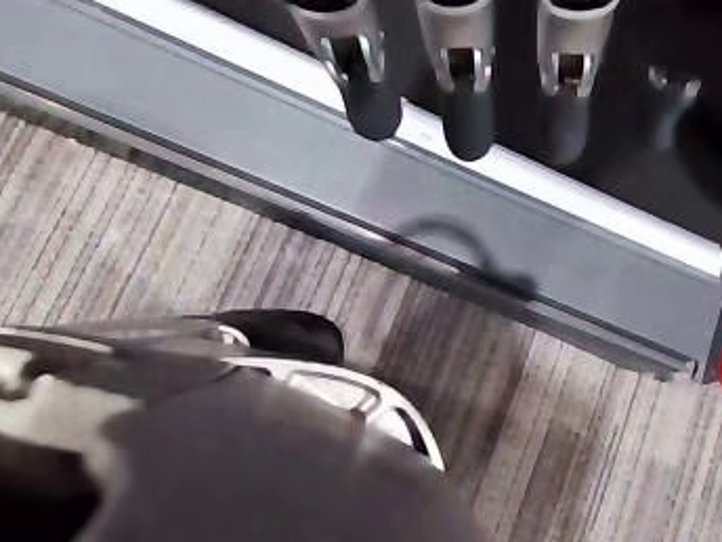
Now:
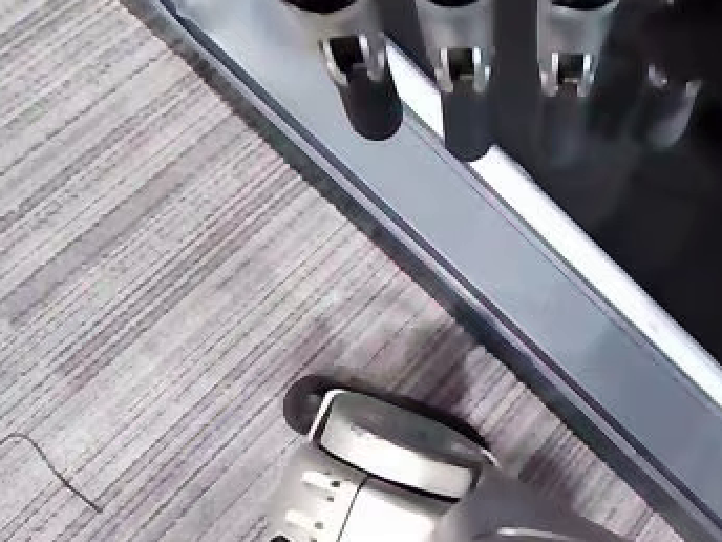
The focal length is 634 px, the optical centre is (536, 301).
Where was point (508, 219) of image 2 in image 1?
[235, 76]
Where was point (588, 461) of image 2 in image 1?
[451, 306]
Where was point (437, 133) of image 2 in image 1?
[110, 5]
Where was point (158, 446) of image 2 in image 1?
out of view
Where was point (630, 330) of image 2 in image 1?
[414, 150]
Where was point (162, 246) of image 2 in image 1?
out of view
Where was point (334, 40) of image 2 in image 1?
on the gripper
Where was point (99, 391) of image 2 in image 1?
out of view
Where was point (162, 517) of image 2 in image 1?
hidden
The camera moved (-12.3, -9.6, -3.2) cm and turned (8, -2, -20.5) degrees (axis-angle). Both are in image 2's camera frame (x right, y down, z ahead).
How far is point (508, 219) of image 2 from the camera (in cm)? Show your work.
Match in image 1: (235, 76)
Lens distortion: small
Corrected for the turn = (235, 76) rotated by (-8, 2, 20.5) degrees = (351, 92)
Disparity in x = 351 - 508 = -157 px
Pixels from centre = 351 - 536 = -185 px
Depth = (focal length * move right - pixels from centre * move ahead) / disparity = (634 * (-12.3) - (-185) * (-3.2)) / (-157) = (-7798.2 - 592) / (-157) = -8390.2 / (-157) = 53.4 cm
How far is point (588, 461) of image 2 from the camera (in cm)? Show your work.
Match in image 1: (451, 306)
Lens distortion: small
Corrected for the turn = (451, 306) rotated by (-8, 2, 20.5) degrees = (460, 367)
Disparity in x = 460 - 588 = -128 px
Pixels from centre = 460 - 536 = -76 px
Depth = (focal length * move right - pixels from centre * move ahead) / disparity = (634 * (-12.3) - (-76) * (-3.2)) / (-128) = (-7798.2 - 243.2) / (-128) = -8041.4 / (-128) = 62.8 cm
